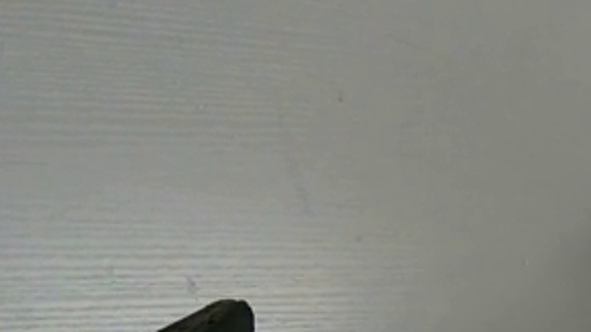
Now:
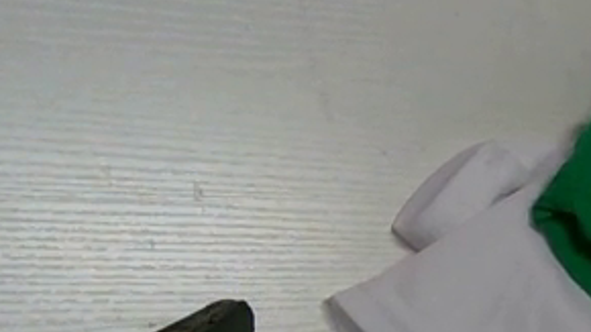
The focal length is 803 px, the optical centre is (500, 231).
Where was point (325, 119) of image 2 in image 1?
[304, 212]
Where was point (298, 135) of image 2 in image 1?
[280, 228]
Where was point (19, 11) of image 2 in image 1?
[31, 136]
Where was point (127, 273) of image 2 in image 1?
out of view
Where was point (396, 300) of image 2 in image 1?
out of view
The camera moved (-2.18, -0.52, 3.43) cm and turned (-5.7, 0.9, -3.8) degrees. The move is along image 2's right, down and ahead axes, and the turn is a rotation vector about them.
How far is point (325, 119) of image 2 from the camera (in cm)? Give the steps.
Match in image 1: (304, 212)
Lens distortion: small
Corrected for the turn = (304, 212) rotated by (5.7, -0.9, 3.8) degrees = (293, 118)
Disparity in x = 293 - 325 = -32 px
Pixels from centre = 293 - 500 = -207 px
Depth = (focal length × move right - pixels from centre × move ahead) / disparity = (803 × (-2.18) - (-207) × 3.43) / (-32) = (-1750.54 - (-710.01)) / (-32) = -1040.53 / (-32) = 32.5 cm
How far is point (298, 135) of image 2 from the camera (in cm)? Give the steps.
Match in image 1: (280, 228)
Lens distortion: small
Corrected for the turn = (280, 228) rotated by (5.7, -0.9, 3.8) degrees = (268, 132)
Disparity in x = 268 - 298 = -30 px
Pixels from centre = 268 - 500 = -232 px
Depth = (focal length × move right - pixels from centre × move ahead) / disparity = (803 × (-2.18) - (-232) × 3.43) / (-30) = (-1750.54 - (-795.76)) / (-30) = -954.78 / (-30) = 31.8 cm
